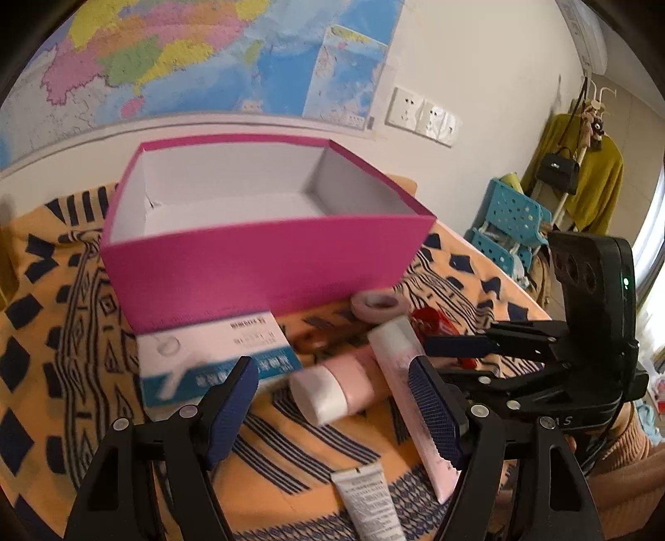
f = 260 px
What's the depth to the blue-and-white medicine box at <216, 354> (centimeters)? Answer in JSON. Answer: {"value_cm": 17.2}
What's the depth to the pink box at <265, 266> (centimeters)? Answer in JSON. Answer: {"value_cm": 18.4}
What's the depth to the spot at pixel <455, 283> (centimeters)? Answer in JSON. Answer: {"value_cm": 37.6}
